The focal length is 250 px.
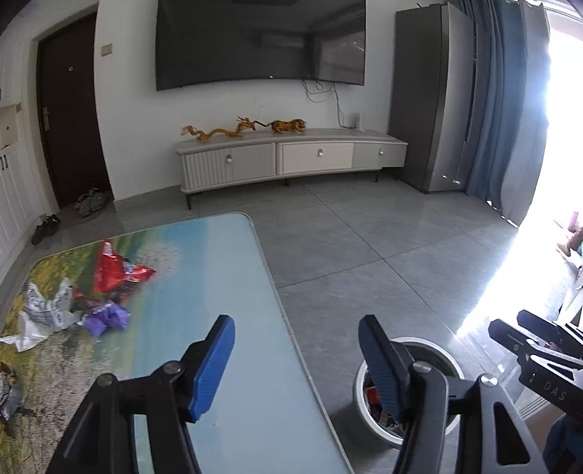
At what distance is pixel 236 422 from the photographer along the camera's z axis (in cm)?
17.8

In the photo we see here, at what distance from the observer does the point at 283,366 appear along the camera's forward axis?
0.232m

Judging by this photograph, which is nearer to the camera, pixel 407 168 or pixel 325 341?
pixel 325 341

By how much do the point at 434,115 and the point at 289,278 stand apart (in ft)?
5.552

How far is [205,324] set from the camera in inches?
10.82

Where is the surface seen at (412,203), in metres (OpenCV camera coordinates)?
(0.896, -0.259, 1.673)

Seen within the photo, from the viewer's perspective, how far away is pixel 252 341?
25.8 centimetres

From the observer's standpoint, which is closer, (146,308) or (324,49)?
(146,308)

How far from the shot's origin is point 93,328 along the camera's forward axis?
0.222 m

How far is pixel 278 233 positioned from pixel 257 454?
1.158 metres

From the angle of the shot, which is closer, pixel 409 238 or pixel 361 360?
pixel 361 360

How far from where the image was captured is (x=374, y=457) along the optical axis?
0.414 metres

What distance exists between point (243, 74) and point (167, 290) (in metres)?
1.609

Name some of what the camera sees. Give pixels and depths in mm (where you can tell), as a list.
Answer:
- bin [441, 355]: 418 mm
- low TV cabinet [293, 156]: 1616 mm
- dark scrap [6, 393]
- dark door [70, 104]
- red wrapper [116, 270]: 278 mm
- purple wrapper [106, 319]: 236 mm

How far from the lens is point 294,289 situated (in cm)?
95.0

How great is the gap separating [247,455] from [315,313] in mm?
719

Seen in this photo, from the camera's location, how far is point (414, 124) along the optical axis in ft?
5.751

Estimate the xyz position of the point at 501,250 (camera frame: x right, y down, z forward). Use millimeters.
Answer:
(1417, 57, 1209)
